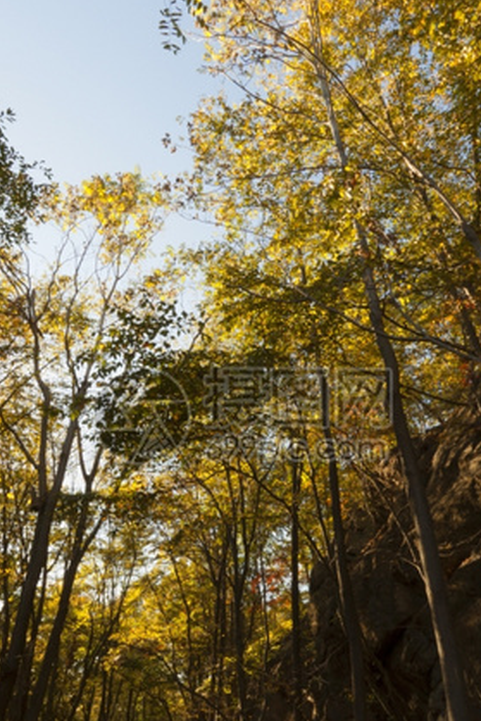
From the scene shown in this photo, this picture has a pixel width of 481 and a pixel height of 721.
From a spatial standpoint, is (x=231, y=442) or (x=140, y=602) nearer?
(x=231, y=442)

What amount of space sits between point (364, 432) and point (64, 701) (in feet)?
105

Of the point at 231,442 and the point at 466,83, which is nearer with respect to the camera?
the point at 466,83

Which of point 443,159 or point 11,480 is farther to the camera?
point 11,480

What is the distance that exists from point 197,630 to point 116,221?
931 inches

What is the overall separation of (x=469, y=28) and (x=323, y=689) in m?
18.2

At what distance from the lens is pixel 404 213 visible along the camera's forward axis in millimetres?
10562

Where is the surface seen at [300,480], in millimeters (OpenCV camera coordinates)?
(1881, 3776, 16787)

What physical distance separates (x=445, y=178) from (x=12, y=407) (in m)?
14.1

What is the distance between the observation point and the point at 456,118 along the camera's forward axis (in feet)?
30.8

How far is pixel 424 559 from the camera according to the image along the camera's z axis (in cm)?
840

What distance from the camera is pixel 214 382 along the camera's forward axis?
1027 centimetres

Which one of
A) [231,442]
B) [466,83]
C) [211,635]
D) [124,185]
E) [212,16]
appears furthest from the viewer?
[211,635]

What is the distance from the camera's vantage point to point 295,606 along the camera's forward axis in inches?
601

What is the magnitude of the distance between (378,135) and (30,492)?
1723cm

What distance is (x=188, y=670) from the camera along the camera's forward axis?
25891mm

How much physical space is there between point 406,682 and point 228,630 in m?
15.5

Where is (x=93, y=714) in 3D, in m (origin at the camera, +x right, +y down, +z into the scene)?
(-15.72, 37.99, 55.19)

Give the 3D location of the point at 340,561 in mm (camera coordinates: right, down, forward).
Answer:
(2143, 4323, 11357)

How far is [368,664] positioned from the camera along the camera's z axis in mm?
15637

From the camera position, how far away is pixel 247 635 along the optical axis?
28.0 m

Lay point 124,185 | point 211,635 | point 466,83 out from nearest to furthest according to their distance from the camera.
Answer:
point 466,83 → point 124,185 → point 211,635

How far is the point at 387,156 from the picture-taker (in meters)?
11.0
